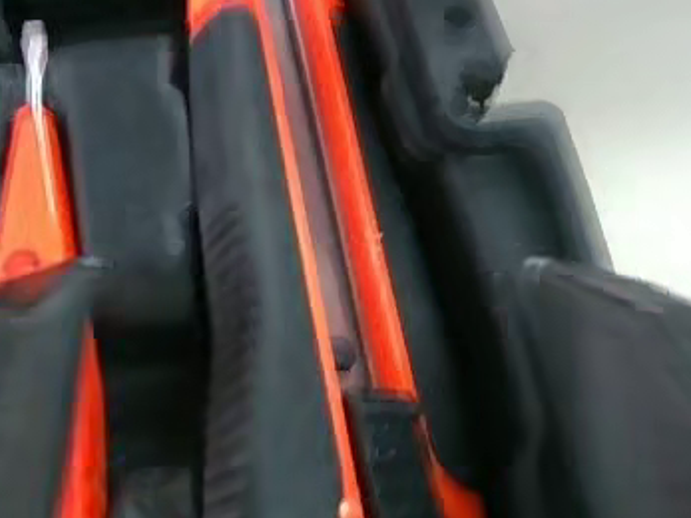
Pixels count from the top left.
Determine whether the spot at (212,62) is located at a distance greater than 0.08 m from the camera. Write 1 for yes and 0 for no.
1
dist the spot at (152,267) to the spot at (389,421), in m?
0.041 m.
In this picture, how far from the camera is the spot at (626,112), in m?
0.140 m.
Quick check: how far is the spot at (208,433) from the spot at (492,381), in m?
0.040 m.
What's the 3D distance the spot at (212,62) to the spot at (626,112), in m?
0.071 m.
